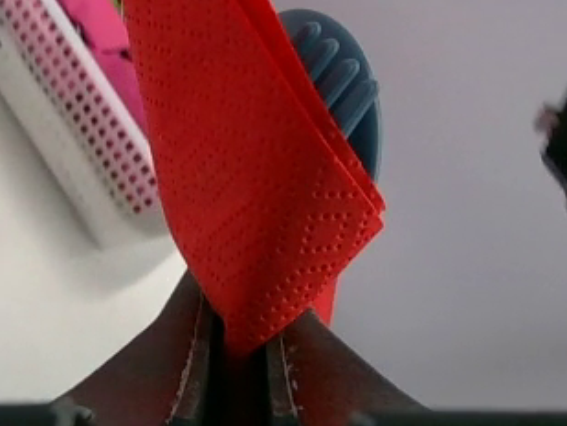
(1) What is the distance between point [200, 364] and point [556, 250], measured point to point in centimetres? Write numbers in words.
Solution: seventy-six centimetres
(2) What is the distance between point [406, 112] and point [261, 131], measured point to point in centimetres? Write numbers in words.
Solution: seventy-one centimetres
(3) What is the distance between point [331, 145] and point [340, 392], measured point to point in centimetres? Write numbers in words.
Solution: three centimetres
